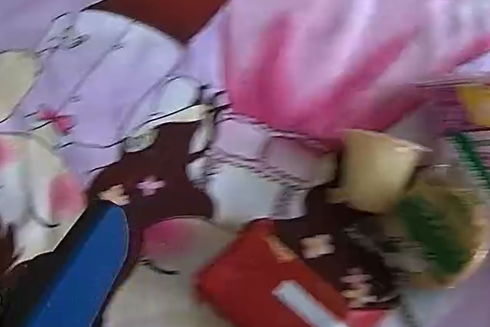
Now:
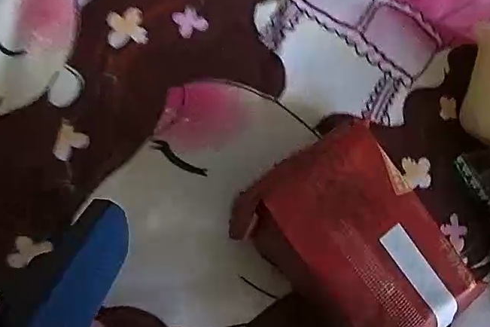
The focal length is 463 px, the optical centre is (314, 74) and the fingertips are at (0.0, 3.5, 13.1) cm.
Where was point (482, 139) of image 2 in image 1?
[366, 210]
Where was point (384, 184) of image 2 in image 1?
[270, 257]
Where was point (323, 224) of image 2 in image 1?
[237, 289]
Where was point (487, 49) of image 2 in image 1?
[345, 149]
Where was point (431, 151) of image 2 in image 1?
[334, 228]
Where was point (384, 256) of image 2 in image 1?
[281, 303]
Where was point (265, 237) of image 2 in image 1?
[213, 304]
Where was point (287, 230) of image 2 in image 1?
[217, 297]
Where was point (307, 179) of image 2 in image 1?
[226, 264]
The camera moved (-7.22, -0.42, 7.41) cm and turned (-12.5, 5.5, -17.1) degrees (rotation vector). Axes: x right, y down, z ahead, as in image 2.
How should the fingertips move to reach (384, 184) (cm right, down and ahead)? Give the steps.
Same point in image 1: (270, 257)
Lens distortion: significant, but it mostly cancels in the depth
Corrected for the turn = (270, 257) rotated by (12.5, -5.5, 17.1) degrees = (193, 125)
Shift in x = 193 - 384 = -191 px
Pixels from centre = 193 - 314 = -121 px
Depth = (focal length * move right - pixels from centre * move ahead) / shift = (463 * (-7.22) - (-121) * 7.41) / (-191) = (-3342.86 - (-896.61)) / (-191) = -2446.25 / (-191) = 12.8 cm
Right of the camera = (x - centre x) * depth / focal length = (384 - 314) * 12.8 / 463 = 1.9 cm
Down from the camera = (y - centre y) * depth / focal length = (184 - 74) * 12.8 / 463 = 3.0 cm
From the fingertips = (right, down, depth) - fingertips = (1.9, 3.0, 12.8) - (0.0, 3.5, 13.1) = (1.9, -0.5, -0.3) cm
Between the fingers? maybe
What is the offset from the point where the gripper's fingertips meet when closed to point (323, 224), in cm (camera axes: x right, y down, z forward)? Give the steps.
Same point in image 1: (237, 289)
Lens distortion: too large to triangulate
Depth: about 11.5 cm
Right of the camera: about 0.2 cm
Down from the camera: about 3.9 cm
From the fingertips = (right, down, depth) - fingertips = (0.2, 3.9, 11.5) - (0.0, 3.5, 13.1) = (0.2, 0.4, -1.6) cm
Between the fingers? yes
